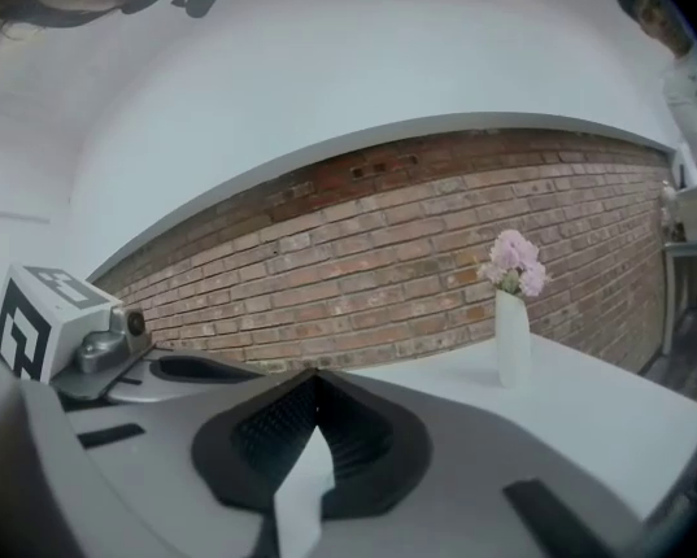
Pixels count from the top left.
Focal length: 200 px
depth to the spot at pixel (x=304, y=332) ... 621 millimeters
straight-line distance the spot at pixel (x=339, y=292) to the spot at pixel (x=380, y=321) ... 156 millimeters
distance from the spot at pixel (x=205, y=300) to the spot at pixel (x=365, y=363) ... 650 millimeters
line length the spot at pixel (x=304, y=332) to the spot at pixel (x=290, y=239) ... 315 millimeters
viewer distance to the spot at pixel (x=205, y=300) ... 654 millimeters
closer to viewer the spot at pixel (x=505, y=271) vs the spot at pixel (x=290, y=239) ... the spot at pixel (x=505, y=271)
